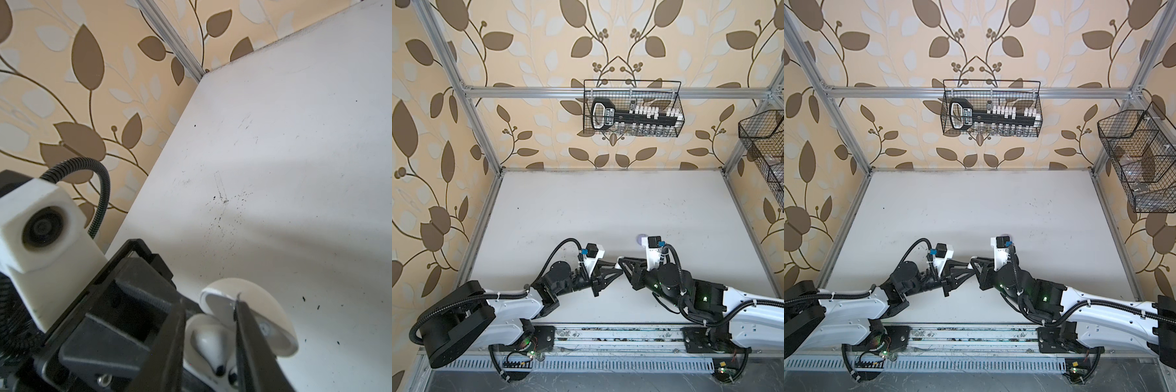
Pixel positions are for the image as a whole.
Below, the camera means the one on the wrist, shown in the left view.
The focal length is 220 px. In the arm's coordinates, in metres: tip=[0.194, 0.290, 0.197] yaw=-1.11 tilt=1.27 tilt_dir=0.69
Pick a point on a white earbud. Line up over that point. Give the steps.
White earbud: pixel (210, 339)
Going straight down, the gripper lands at: (222, 320)
Error right in the image: about -0.006 m
Error up in the image: about -0.006 m
Image right, in the arm's axes = (cos(yaw), sin(yaw)) = (cos(-1.11), sin(-1.11)) = (0.445, -0.896)
Image up, in the arm's axes = (-sin(yaw), cos(yaw)) = (0.896, 0.445)
Move = error right * image right + error up * image up = -0.006 * (0.445, -0.896) + (-0.006) * (0.896, 0.445) = (-0.008, 0.003) m
New position = tip + move = (0.194, 0.290) + (-0.008, 0.003) = (0.186, 0.293) m
Distance to move = sqrt((-0.008)^2 + 0.003^2) = 0.009 m
Lined up before moving (within 0.02 m)? 0.009 < 0.02, so yes
